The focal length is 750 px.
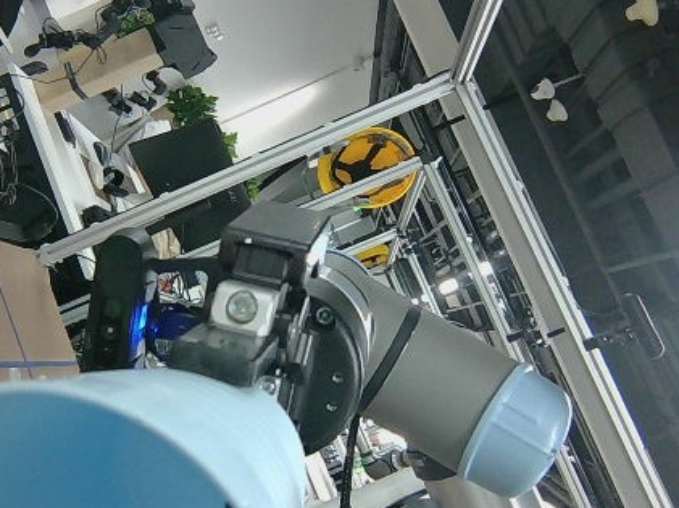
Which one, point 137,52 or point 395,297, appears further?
point 137,52

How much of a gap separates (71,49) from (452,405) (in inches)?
83.01

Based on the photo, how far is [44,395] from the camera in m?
0.158

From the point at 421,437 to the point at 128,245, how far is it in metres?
0.204

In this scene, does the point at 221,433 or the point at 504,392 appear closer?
the point at 221,433

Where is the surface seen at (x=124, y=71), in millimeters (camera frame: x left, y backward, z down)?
(655, -2257, -558)

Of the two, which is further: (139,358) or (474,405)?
(474,405)

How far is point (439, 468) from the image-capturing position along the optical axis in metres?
0.545

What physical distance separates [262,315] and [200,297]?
0.376 feet

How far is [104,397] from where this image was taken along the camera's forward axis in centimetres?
13.2

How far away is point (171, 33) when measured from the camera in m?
2.206

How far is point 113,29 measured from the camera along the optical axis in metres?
2.174

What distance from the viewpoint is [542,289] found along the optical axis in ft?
5.861

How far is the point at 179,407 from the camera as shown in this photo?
13.6 centimetres

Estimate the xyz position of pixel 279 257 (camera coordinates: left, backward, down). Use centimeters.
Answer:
(1.8, -22.3, 0.1)

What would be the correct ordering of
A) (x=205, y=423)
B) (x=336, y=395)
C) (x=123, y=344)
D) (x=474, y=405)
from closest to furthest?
1. (x=205, y=423)
2. (x=336, y=395)
3. (x=123, y=344)
4. (x=474, y=405)

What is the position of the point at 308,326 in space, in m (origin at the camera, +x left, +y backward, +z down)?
(0.012, -0.300, 0.029)

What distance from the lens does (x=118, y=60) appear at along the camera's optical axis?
7.294 ft

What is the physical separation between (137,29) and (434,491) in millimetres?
1978

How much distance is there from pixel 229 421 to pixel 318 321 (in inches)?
6.12

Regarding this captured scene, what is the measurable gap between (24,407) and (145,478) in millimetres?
54

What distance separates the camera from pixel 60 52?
220.6 centimetres

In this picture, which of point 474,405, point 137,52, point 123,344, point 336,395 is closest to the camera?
point 336,395
